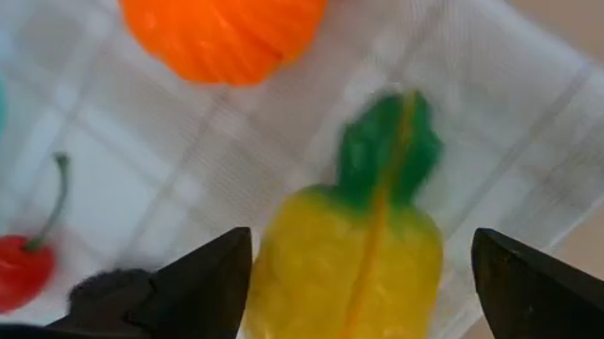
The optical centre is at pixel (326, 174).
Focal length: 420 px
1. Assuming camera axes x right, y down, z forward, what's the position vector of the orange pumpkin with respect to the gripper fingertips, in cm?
(-3.2, -5.5, -2.3)
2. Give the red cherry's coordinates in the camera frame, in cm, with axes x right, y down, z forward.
(-10.3, 3.0, 13.2)
